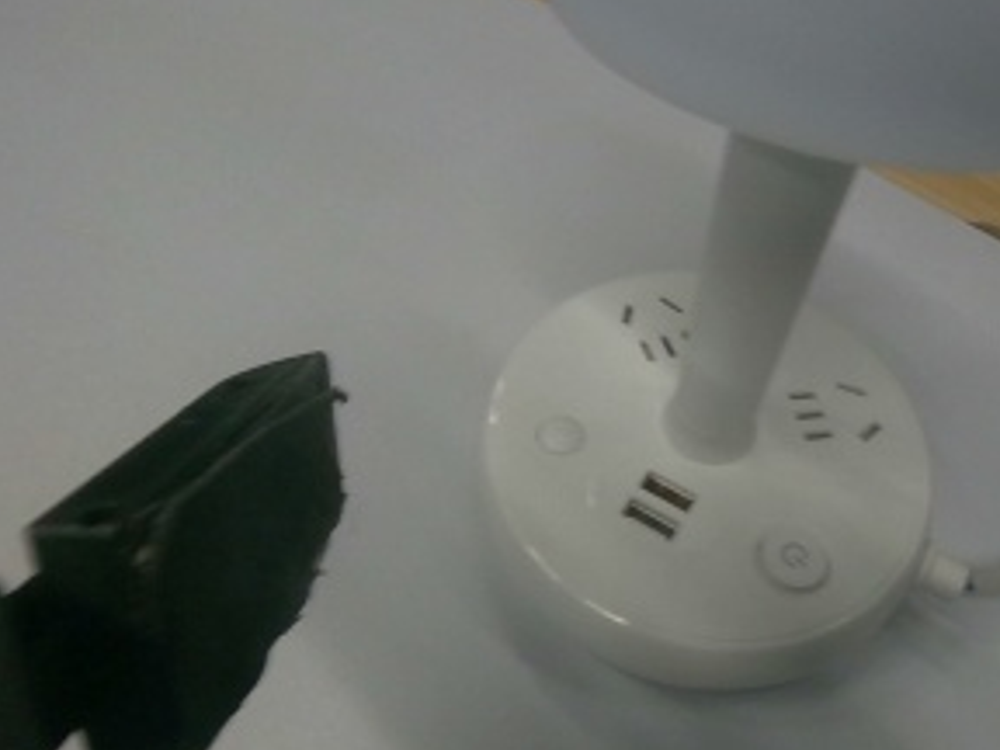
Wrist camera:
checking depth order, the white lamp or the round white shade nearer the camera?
Pretty sure it's the round white shade.
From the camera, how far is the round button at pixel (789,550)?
Looks like 17.4 centimetres.
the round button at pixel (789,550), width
I'd put it at 1.6 centimetres.
